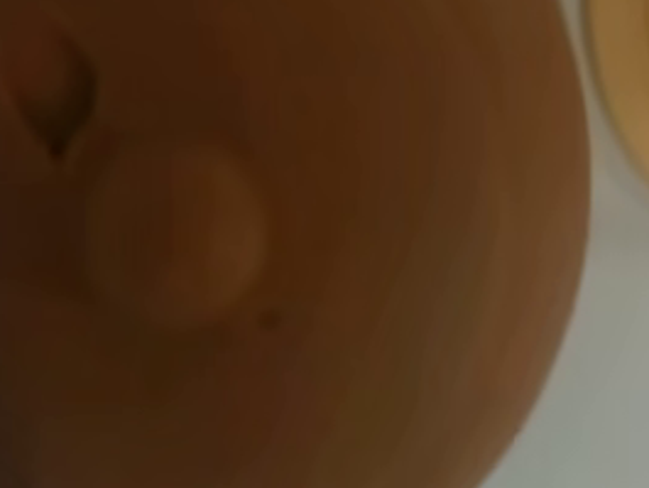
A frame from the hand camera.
Prompt: Give the 3D distance separating the spot at pixel (86, 1) and the spot at pixel (623, 104).
Response: 84 mm

Prompt: Tell me the distance between the spot at pixel (647, 123) and the spot at pixel (562, 8).
Response: 23 mm

Prompt: Could you estimate how far the spot at pixel (586, 116) is from the camera?
Response: 206 mm

Prompt: How distant is the spot at pixel (586, 116) from the spot at pixel (591, 432)?
Response: 48 mm

